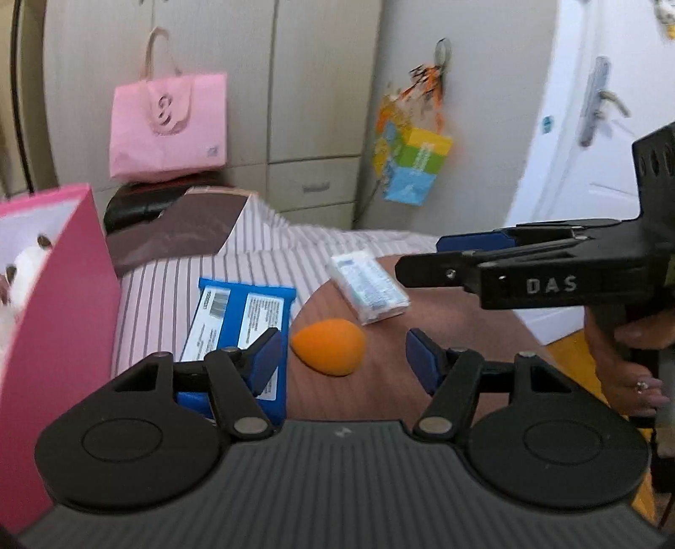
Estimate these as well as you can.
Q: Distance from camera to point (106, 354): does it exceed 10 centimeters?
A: yep
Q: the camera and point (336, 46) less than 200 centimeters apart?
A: yep
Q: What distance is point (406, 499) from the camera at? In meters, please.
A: approximately 0.04 meters
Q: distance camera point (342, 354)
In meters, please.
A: approximately 0.21 meters
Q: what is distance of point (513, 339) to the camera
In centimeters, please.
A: approximately 27 centimeters
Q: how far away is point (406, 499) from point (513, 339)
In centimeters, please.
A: approximately 28 centimeters
